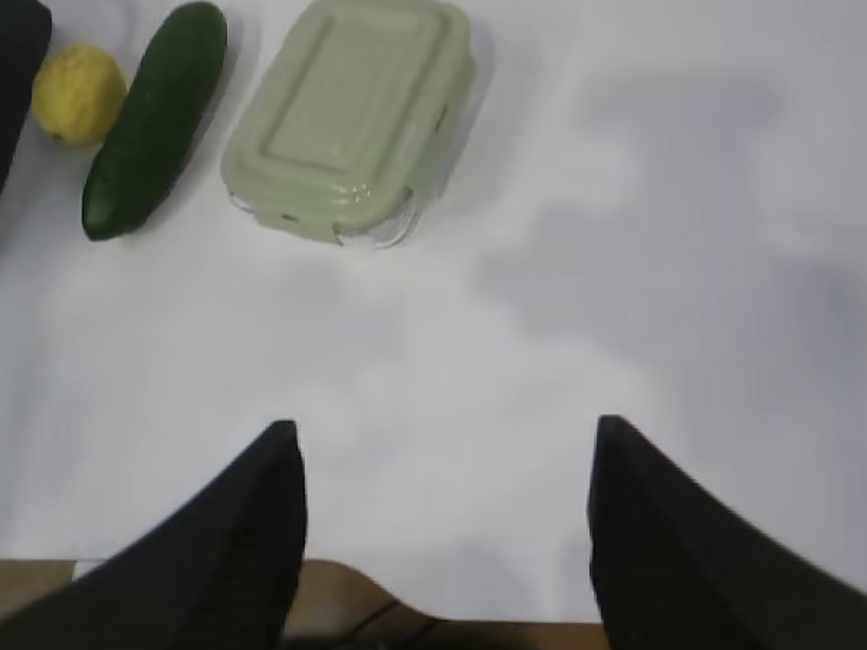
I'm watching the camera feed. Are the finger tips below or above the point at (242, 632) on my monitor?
above

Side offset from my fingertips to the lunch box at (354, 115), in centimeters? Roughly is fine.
4 centimeters to the left

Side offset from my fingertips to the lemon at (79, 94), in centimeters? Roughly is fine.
21 centimeters to the left

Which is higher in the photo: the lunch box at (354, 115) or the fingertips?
the lunch box at (354, 115)

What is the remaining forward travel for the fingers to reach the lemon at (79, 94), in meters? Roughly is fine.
0.35 meters

